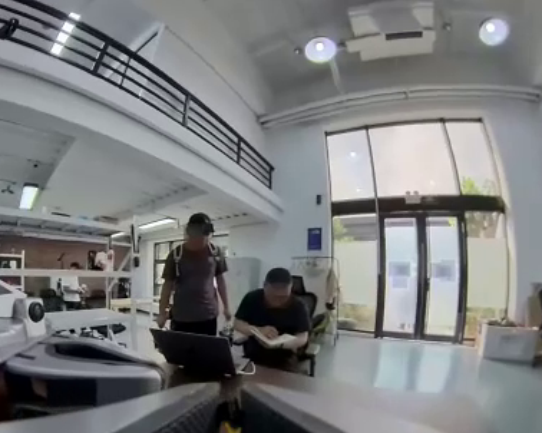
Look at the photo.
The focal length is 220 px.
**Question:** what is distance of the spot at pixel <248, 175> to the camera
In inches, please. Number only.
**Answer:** 135.2

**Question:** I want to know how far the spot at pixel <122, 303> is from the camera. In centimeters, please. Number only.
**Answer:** 342.3

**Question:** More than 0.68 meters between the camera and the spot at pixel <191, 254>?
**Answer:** Yes

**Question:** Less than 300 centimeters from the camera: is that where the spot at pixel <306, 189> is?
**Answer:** No

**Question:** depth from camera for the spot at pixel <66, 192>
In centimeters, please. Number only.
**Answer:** 269.7

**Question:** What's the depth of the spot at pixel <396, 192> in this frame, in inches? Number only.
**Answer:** 160.2

